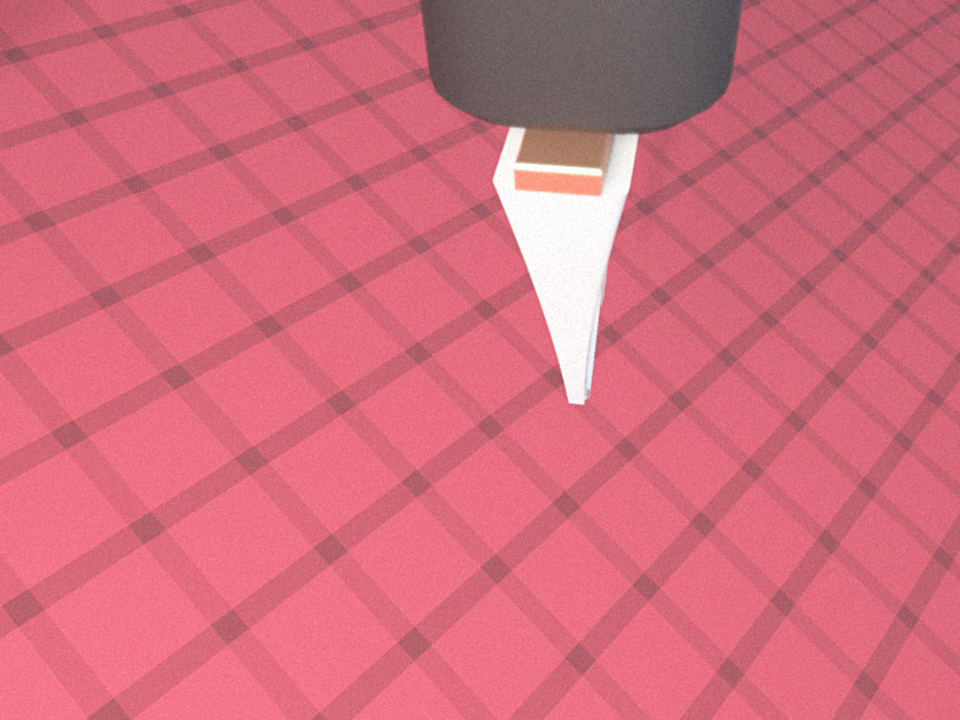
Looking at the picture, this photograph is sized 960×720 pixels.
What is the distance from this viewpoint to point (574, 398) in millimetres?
252

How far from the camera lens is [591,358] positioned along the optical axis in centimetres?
27.0

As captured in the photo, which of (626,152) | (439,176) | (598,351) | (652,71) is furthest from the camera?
(439,176)

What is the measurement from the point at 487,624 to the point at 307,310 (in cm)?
14.7

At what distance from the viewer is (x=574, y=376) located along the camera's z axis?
23.9cm

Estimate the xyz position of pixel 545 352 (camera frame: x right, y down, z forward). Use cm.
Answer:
(2.9, -0.3, 42.3)

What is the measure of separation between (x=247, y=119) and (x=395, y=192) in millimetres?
77

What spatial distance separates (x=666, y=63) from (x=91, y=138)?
0.323m

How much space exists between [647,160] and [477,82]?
0.385 meters

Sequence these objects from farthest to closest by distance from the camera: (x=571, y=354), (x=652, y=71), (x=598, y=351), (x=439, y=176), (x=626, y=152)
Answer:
(x=439, y=176) > (x=598, y=351) > (x=571, y=354) > (x=626, y=152) > (x=652, y=71)

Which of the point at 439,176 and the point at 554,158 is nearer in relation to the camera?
the point at 554,158

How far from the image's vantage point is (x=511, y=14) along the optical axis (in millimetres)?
153

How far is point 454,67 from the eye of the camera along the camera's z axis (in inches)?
6.53

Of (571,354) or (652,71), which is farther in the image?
(571,354)

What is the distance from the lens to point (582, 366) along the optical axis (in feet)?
0.764

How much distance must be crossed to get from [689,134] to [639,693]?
34.1 cm

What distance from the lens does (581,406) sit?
412mm

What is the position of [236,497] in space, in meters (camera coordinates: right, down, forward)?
(-0.086, 0.048, 0.334)

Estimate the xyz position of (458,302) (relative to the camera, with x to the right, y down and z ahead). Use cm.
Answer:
(-1.0, -2.6, 42.3)

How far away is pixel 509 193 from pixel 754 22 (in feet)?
1.871

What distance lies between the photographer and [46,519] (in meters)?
0.308

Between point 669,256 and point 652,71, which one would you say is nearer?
point 652,71

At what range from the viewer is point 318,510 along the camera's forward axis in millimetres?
342
